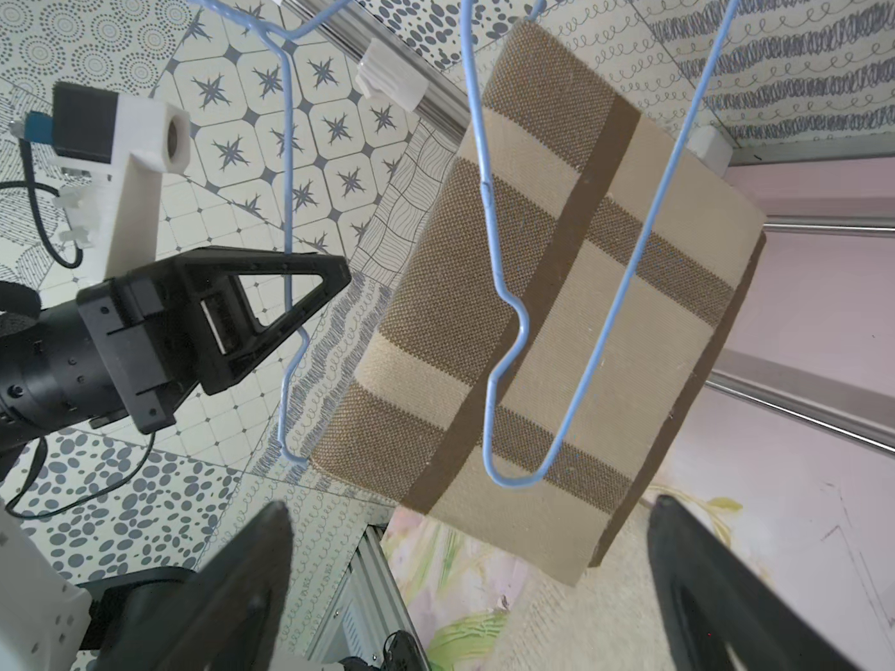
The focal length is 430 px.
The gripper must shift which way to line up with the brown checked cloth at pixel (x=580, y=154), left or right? Confirmed: right.
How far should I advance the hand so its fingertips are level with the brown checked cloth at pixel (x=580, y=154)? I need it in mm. 220 mm in the pointing direction.
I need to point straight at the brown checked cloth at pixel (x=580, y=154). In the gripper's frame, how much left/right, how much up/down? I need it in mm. It's 71 mm right and 31 mm up.
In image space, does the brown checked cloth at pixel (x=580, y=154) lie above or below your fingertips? The brown checked cloth at pixel (x=580, y=154) appears above the fingertips in the photo.
